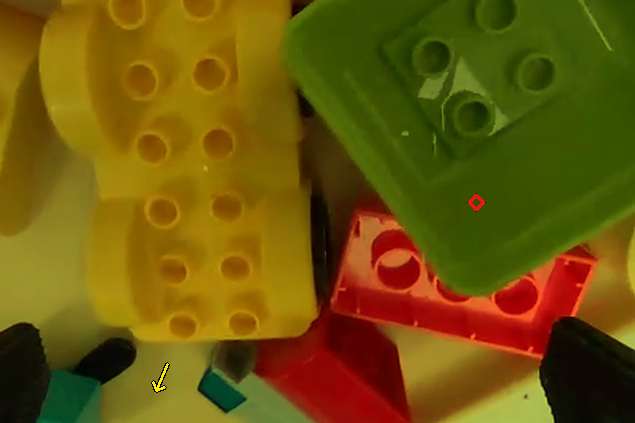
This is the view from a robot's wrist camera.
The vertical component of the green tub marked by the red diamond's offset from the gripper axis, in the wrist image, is 1.5 cm up.
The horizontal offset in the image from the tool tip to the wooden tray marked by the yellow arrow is 4.7 cm left.
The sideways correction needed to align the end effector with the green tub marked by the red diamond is 3.9 cm right.
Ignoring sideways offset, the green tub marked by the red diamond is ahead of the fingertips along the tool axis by 2.7 cm.
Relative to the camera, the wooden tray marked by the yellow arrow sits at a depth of 17.5 cm.
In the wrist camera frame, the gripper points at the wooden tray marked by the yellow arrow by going down.
